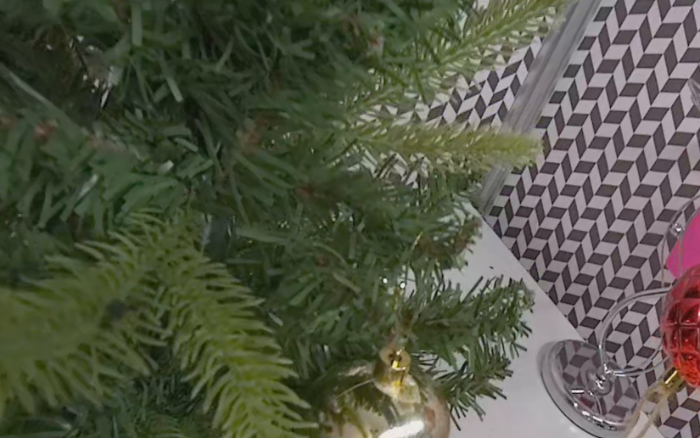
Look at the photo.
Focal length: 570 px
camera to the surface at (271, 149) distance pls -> 19.4 cm
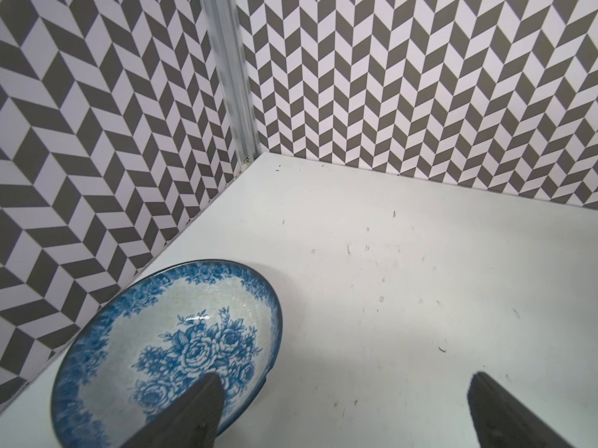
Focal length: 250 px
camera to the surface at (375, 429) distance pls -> 18.0 cm
